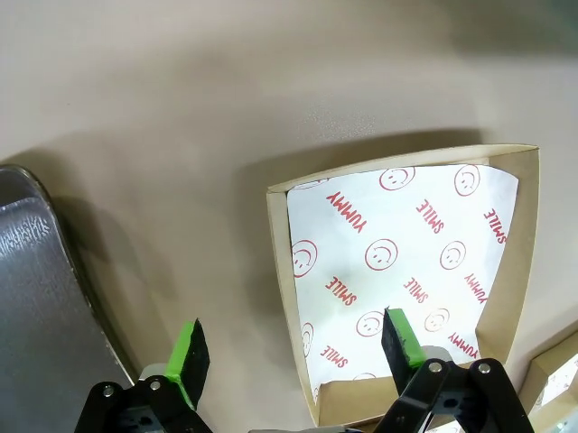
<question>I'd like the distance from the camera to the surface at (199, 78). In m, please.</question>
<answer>Around 0.13m.</answer>
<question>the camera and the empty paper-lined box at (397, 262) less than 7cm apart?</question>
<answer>no</answer>
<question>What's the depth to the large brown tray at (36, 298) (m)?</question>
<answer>Approximately 0.15m.</answer>
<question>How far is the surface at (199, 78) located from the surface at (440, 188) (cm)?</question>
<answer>Straight line: 13cm.</answer>
